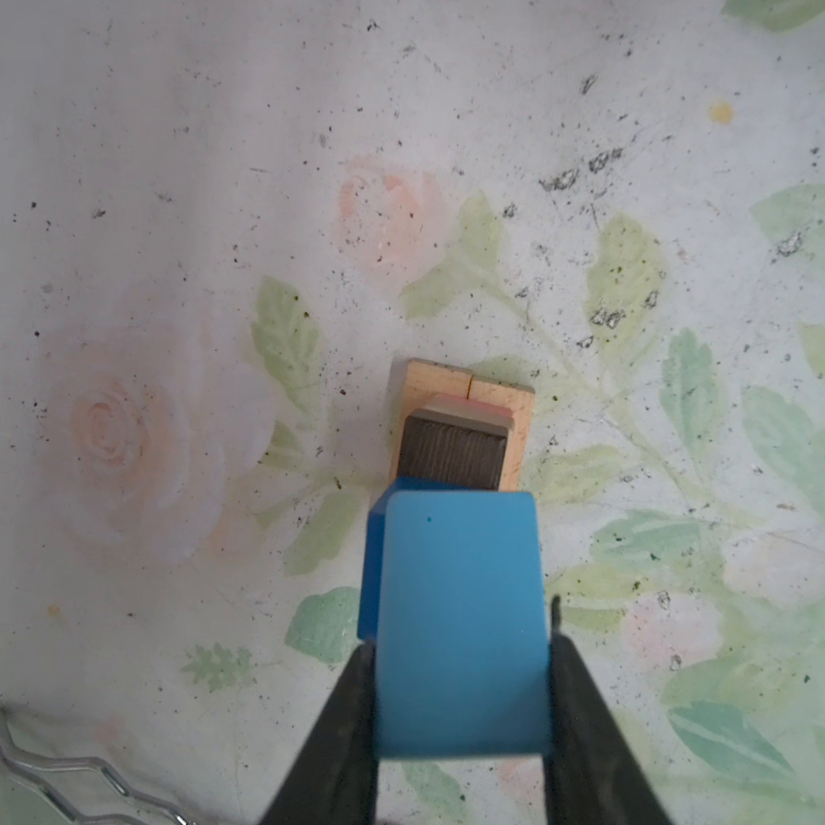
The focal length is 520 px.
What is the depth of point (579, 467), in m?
0.21
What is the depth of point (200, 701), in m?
0.24
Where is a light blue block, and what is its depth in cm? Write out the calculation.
Location: (463, 612)
Edge pixels: (378, 625), (546, 623)
Size in pixels = √((546 - 378)² + (625 - 623)²) = 168 px
Real size ≈ 2.8 cm
Distance from the camera = focal length × real size / size in pixels = 520 × 2.8 / 168 = 8.7 cm
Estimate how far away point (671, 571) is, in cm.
20.7
